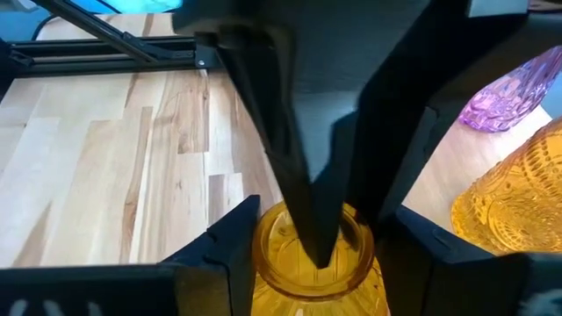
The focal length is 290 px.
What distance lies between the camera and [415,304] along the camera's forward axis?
6.9 centimetres

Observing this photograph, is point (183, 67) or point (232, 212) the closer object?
point (232, 212)

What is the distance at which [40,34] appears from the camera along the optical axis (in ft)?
1.71

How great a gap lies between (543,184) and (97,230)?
0.41 m

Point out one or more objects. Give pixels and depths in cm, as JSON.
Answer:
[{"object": "pink vase", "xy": [509, 92], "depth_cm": 22.5}]

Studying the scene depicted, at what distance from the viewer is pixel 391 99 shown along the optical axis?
75mm

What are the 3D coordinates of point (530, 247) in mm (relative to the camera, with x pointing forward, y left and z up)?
(156, -135, -49)

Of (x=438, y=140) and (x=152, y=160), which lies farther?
(x=152, y=160)

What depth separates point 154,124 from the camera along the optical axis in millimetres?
428

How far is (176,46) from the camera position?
505mm

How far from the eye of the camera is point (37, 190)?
14.09 inches

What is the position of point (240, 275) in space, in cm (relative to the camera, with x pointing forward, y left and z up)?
(7.3, 1.2, -3.0)

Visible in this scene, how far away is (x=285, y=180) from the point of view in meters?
0.08

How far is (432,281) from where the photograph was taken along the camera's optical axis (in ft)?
0.20

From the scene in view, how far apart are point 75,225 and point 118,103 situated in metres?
0.20

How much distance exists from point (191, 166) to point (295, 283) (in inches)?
13.39

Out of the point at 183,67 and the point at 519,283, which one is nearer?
the point at 519,283
